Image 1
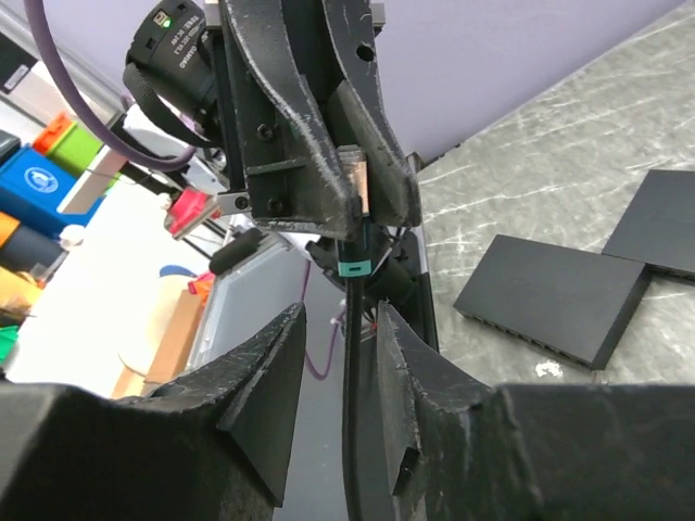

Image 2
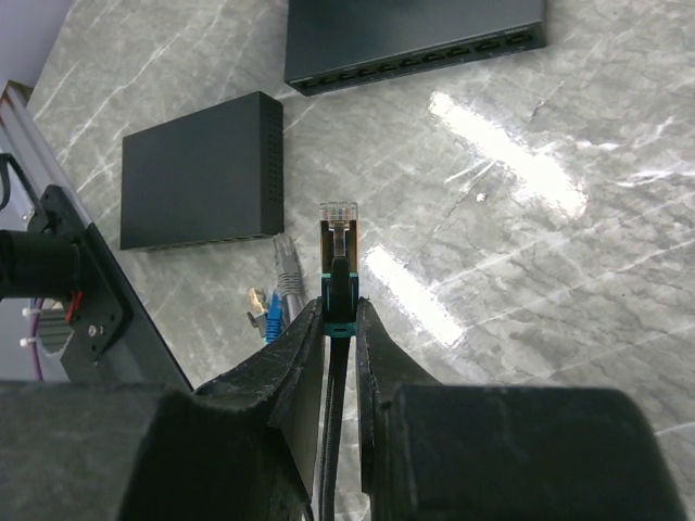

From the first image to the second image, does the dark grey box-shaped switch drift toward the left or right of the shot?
left
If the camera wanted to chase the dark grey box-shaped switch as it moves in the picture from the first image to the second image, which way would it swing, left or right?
left
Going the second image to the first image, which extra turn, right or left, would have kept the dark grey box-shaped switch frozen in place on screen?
right
